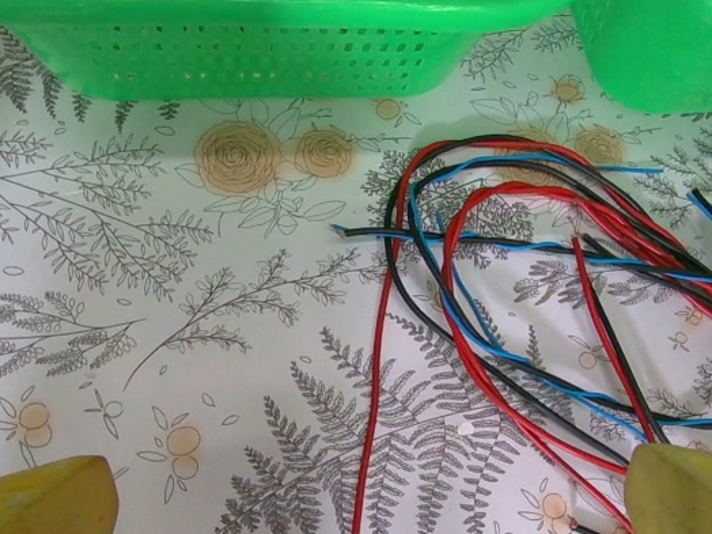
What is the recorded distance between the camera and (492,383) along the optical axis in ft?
0.75

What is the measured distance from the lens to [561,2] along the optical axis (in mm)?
184

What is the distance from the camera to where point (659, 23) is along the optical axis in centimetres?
22.1

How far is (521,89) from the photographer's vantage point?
11.36 inches

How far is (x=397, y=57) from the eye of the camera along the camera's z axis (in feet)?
0.72

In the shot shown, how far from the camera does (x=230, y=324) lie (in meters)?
0.23

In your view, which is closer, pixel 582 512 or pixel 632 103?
pixel 582 512

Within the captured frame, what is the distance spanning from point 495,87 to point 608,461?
194 mm

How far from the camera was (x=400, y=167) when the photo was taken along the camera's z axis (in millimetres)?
261

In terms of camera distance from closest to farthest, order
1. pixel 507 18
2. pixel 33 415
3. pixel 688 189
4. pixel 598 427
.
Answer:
1. pixel 507 18
2. pixel 33 415
3. pixel 598 427
4. pixel 688 189

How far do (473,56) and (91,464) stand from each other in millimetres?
275

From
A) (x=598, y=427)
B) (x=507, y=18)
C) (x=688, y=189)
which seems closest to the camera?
(x=507, y=18)

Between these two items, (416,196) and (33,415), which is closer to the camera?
(33,415)

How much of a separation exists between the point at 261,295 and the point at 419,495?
0.11 m

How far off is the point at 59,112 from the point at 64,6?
107 millimetres

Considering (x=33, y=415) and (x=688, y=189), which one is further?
(x=688, y=189)

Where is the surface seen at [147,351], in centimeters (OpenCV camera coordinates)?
(-8.6, 3.5, 21.6)

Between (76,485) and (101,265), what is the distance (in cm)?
16.1

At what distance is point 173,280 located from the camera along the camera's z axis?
227 mm

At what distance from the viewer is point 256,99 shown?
0.27 m

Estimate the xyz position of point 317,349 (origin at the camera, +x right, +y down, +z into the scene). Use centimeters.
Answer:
(-1.7, 3.6, 22.6)

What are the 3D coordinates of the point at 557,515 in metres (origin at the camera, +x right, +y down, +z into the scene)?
(0.084, 0.104, 0.217)

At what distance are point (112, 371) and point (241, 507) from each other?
7.5cm
